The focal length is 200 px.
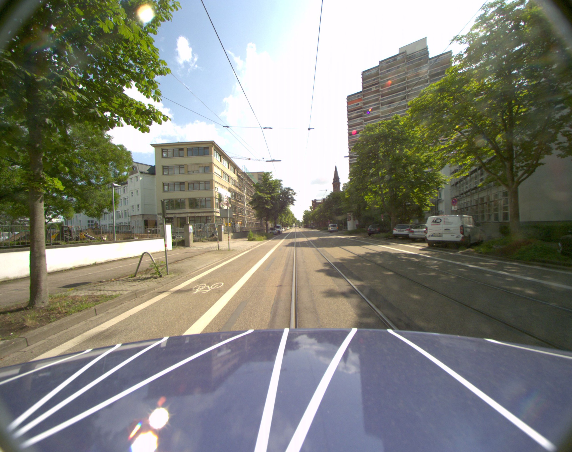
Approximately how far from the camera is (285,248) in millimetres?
15962

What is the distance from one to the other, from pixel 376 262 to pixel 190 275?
758 centimetres

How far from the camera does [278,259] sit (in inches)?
400

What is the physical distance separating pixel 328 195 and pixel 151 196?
4877 cm

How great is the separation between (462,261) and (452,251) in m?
3.18

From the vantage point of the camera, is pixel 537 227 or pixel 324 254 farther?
pixel 537 227

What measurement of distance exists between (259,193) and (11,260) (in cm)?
2726

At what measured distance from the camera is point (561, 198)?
1503 cm

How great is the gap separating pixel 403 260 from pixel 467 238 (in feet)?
17.3

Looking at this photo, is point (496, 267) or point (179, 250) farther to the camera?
point (179, 250)

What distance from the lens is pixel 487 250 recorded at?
32.1ft

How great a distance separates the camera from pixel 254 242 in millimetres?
24057

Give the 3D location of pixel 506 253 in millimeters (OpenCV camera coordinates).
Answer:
(9216, 1038, 8450)

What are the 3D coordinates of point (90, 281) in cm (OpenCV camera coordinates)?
(-662, 180, 677)

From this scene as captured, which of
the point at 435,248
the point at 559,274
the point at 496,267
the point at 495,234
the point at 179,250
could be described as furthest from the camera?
the point at 495,234

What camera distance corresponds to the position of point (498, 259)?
839cm

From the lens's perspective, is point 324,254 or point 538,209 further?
point 538,209

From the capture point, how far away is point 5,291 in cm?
585

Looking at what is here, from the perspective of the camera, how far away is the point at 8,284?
6.24m

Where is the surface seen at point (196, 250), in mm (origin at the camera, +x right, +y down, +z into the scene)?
(-6829, 1704, 15214)

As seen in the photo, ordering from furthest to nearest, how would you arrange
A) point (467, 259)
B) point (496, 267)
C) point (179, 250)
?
point (179, 250)
point (467, 259)
point (496, 267)

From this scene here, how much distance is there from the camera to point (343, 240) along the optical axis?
2121 centimetres

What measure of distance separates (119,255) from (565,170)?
30058 mm
